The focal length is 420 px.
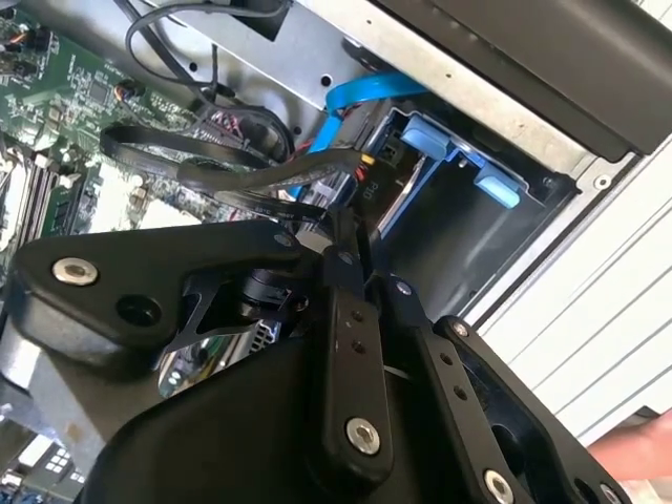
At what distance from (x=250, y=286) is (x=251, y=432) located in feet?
0.15

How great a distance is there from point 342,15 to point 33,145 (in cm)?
29.4

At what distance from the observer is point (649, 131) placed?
0.12 metres

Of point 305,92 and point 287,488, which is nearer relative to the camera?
point 287,488

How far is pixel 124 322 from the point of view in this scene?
68mm

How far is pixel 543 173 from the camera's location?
144mm

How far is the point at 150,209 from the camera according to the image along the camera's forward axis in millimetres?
316

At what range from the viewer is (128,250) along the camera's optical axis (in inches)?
3.23

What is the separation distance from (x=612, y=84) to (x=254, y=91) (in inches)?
8.73

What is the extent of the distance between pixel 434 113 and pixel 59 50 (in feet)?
0.89

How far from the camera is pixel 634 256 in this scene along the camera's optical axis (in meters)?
0.32

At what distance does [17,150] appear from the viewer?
12.19 inches

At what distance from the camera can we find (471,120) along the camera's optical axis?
144mm

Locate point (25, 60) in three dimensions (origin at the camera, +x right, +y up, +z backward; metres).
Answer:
(-0.212, 0.130, -0.282)

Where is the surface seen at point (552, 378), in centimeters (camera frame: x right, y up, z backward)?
(19.9, -11.7, -37.6)

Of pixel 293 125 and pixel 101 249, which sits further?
pixel 293 125

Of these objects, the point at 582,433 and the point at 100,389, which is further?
the point at 582,433

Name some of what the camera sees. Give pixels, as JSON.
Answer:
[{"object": "thin black cable", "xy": [261, 172]}]
